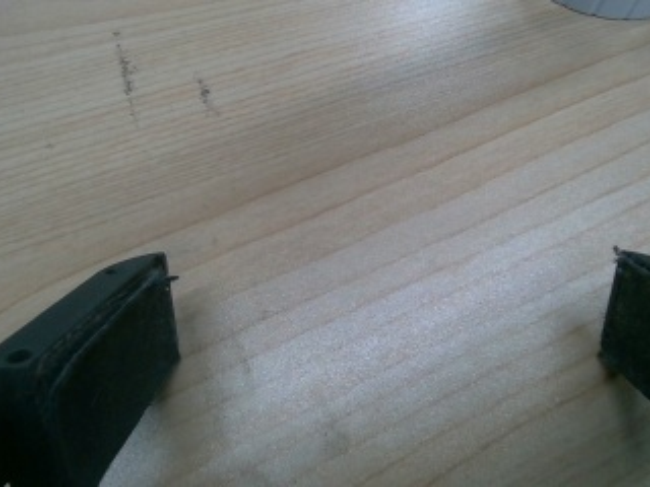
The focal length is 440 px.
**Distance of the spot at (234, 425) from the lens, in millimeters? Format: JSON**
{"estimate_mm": 91}

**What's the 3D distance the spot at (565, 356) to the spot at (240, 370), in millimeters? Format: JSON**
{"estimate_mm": 71}

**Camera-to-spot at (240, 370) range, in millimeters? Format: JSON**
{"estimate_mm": 96}

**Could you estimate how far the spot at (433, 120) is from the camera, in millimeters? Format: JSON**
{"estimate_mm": 124}

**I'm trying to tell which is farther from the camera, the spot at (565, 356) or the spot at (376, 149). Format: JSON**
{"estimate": "spot at (376, 149)"}

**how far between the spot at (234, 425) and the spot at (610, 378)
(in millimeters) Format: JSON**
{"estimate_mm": 80}

